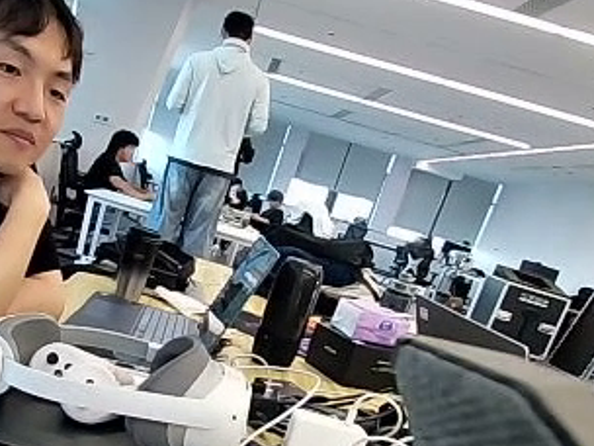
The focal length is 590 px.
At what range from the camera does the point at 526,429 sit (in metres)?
0.068

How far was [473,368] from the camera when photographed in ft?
0.263

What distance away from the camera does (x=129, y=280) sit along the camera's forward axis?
1297mm

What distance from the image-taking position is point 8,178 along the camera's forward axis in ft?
2.585

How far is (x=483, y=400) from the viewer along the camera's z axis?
0.251 ft

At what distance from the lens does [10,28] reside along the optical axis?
2.281 feet

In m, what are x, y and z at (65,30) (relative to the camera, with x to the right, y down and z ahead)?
(-0.285, -0.236, 0.743)

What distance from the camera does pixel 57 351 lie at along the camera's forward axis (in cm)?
60.8

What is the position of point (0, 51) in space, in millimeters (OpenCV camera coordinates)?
(-346, -202, 691)

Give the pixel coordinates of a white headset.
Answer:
(122, 386)

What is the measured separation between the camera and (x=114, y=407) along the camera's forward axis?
1.773ft

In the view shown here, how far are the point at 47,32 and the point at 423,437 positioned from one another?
2.472 feet
